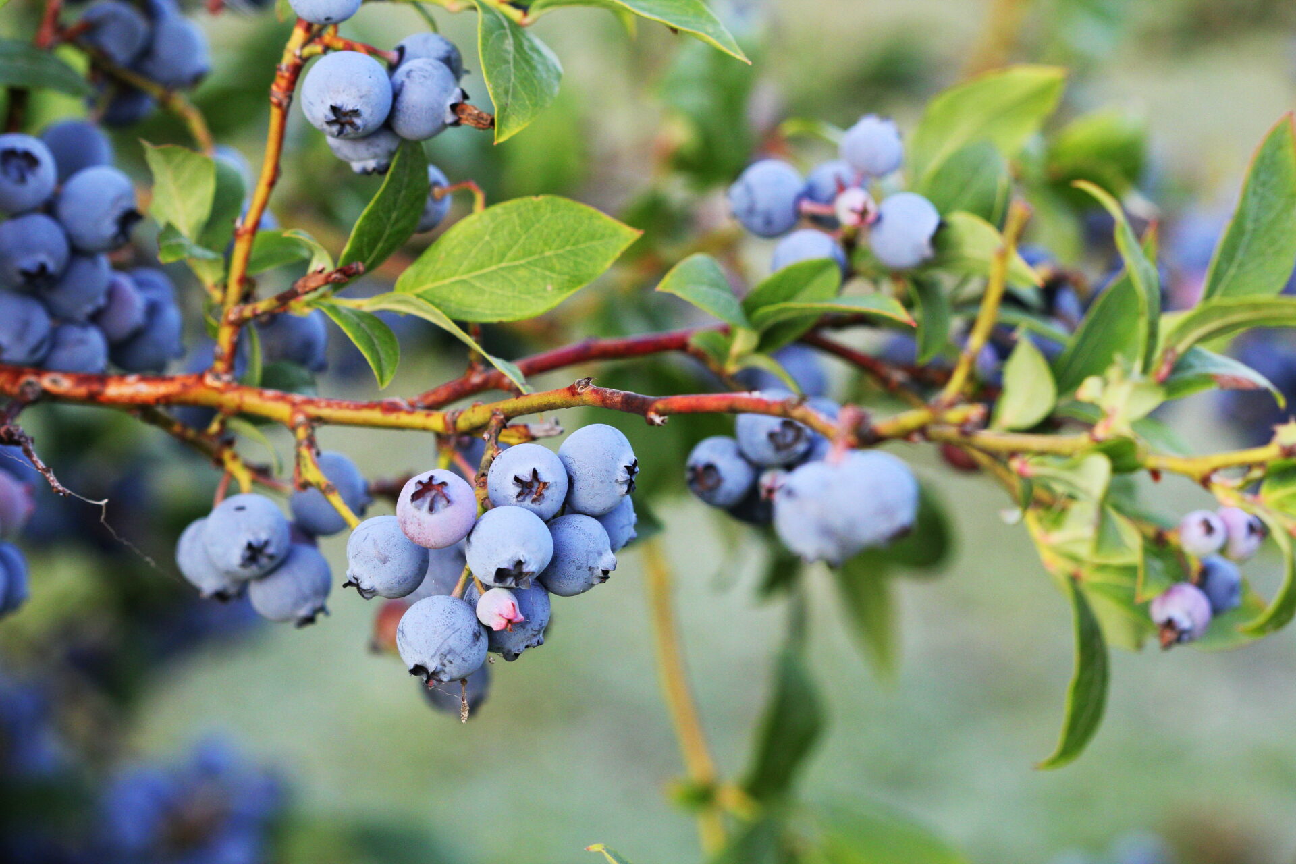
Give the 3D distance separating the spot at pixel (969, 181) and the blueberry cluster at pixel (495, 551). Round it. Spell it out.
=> Six inches
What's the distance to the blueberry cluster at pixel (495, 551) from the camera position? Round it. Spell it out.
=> Nine inches
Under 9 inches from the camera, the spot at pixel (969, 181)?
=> No
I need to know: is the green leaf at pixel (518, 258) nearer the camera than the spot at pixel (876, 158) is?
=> Yes
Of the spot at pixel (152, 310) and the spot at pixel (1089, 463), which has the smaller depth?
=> The spot at pixel (1089, 463)
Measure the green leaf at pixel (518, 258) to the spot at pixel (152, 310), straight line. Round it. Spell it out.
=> Four inches
